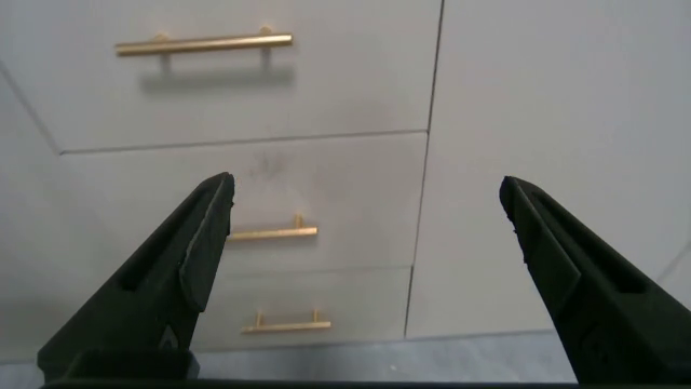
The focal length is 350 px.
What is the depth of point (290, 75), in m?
0.347
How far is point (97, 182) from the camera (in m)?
0.414
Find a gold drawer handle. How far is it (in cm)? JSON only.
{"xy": [162, 47], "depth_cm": 29.8}
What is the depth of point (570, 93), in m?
0.386
